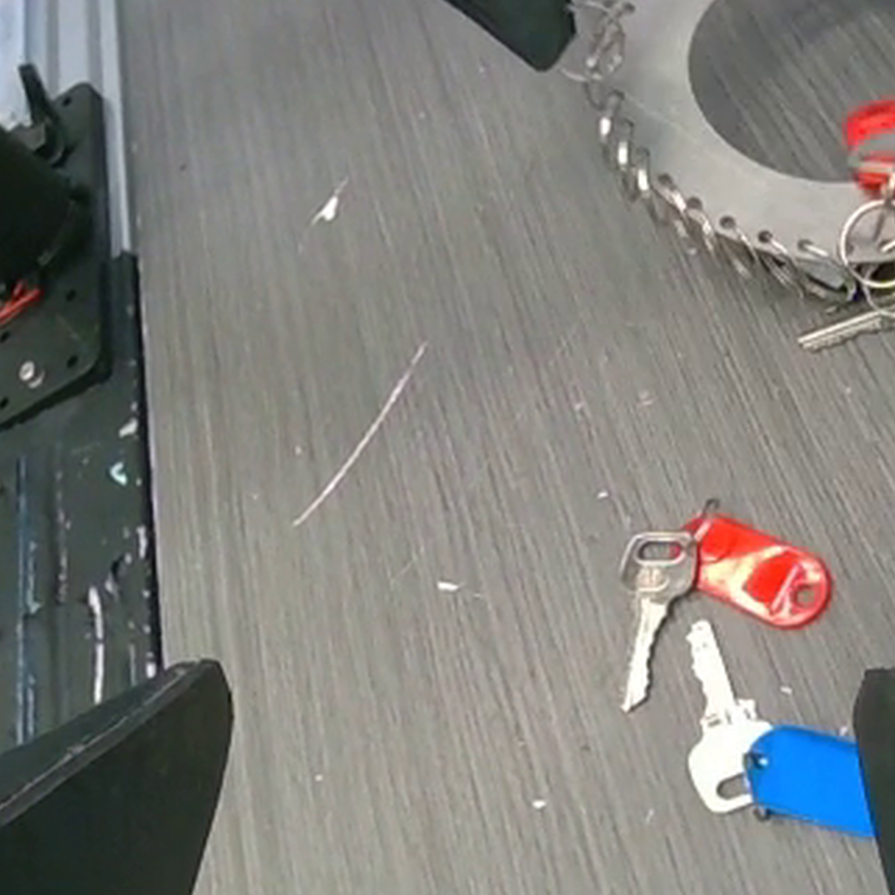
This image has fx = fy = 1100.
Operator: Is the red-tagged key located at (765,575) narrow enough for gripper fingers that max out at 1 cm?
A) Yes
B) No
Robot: B)
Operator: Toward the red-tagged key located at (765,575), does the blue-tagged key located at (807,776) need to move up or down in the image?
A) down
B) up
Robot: B)
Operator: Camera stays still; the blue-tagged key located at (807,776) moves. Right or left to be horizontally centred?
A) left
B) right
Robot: A)
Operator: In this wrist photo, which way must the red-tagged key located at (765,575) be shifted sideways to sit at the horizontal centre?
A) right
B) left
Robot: B)
